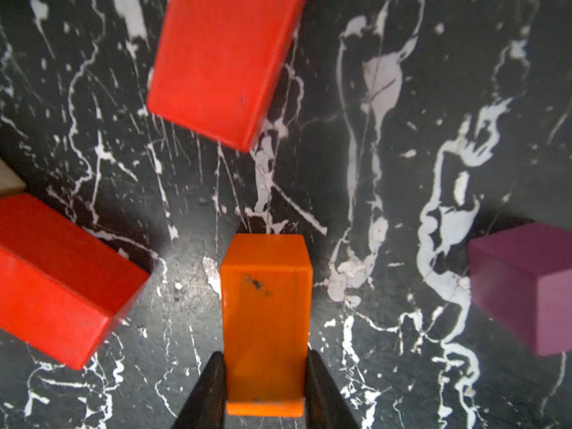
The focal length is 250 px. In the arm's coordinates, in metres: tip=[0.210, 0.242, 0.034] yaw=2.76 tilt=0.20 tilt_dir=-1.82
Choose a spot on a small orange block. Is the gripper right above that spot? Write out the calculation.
Small orange block: pixel (264, 304)
Spot straight below the gripper: (282, 364)
Gap right in the image ≈ -0.007 m
Gap up in the image ≈ 0.028 m
Image right, in the arm's axes = (cos(yaw), sin(yaw)) = (cos(2.76), sin(2.76)) = (-0.928, 0.372)
Image up, in the arm's axes = (-sin(yaw), cos(yaw)) = (-0.372, -0.928)
Move = gap right * image right + gap up * image up = -0.007 * (-0.928, 0.372) + 0.028 * (-0.372, -0.928) = (-0.004, -0.029) m
Target = tip + move = (0.210, 0.242) + (-0.004, -0.029) = (0.206, 0.213) m
Distance to move = sqrt((-0.004)^2 + (-0.029)^2) = 0.029 m
Lined up (within 0.02 m)? 0.029 >= 0.02, so no
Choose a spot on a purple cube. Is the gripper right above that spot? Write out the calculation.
Purple cube: pixel (552, 288)
Spot straight below the gripper: (282, 364)
Gap right in the image ≈ 0.084 m
Gap up in the image ≈ 0.035 m
Image right, in the arm's axes = (cos(yaw), sin(yaw)) = (cos(2.76), sin(2.76)) = (-0.928, 0.372)
Image up, in the arm's axes = (-sin(yaw), cos(yaw)) = (-0.372, -0.928)
Move = gap right * image right + gap up * image up = 0.084 * (-0.928, 0.372) + 0.035 * (-0.372, -0.928) = (-0.091, -0.001) m
Target = tip + move = (0.210, 0.242) + (-0.091, -0.001) = (0.119, 0.241) m
Distance to move = sqrt((-0.091)^2 + (-0.001)^2) = 0.091 m
Lined up (within 0.02 m)? 0.091 >= 0.02, so no
